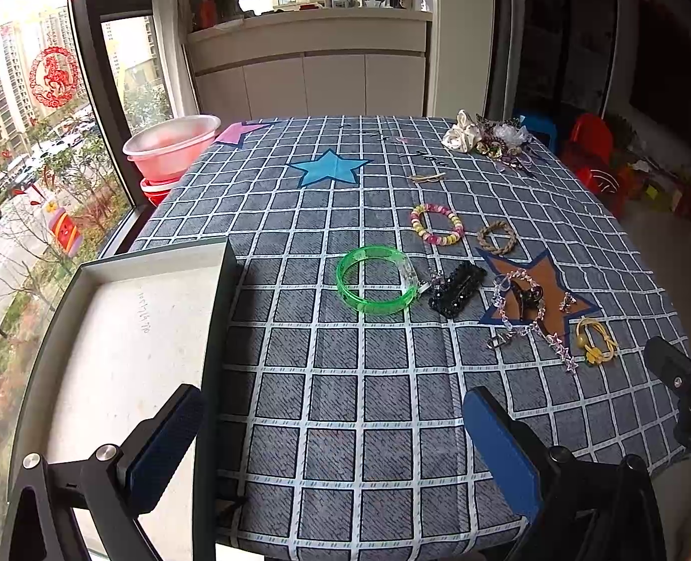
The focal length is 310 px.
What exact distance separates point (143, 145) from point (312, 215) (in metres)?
1.081

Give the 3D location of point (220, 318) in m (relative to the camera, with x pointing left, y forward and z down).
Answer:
(0.101, 0.235, 0.030)

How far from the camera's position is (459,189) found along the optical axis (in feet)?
1.332

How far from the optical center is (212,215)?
372 millimetres

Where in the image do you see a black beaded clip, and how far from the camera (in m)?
(457, 288), 0.272 m

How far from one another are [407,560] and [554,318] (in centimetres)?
24.6

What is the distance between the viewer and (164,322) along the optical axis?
9.86 inches

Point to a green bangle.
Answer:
(375, 280)

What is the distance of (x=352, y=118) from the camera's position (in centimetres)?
62.1

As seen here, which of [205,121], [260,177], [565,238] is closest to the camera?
[565,238]

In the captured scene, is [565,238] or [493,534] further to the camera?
[565,238]

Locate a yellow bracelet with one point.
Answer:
(594, 340)

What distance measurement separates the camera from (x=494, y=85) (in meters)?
1.117

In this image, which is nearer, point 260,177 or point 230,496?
point 230,496

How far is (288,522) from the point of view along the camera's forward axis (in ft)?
0.486

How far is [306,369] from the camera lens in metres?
0.226

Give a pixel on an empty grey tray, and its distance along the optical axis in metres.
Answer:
(128, 357), 0.223 metres

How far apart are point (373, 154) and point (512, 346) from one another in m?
0.374

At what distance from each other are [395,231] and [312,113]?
130.2 cm

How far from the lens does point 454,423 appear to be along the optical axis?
0.634 ft

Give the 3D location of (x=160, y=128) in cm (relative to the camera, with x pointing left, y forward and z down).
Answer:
(76.9, 102.6, -65.8)
